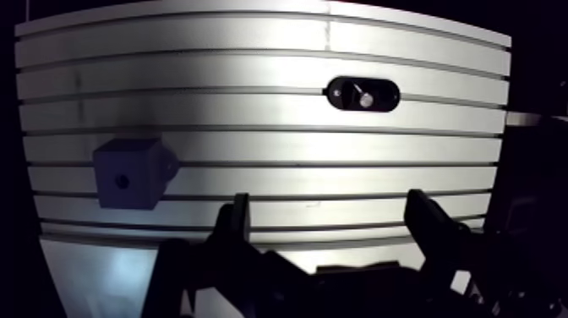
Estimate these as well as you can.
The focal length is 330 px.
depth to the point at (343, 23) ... 39.3 centimeters.
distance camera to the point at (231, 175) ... 44.5 centimeters.
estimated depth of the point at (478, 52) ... 41.2 centimeters.
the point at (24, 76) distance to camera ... 37.6 centimeters.
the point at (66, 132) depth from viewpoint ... 41.4 centimeters.
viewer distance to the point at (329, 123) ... 43.2 centimeters.
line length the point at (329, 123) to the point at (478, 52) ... 27.6 centimeters.
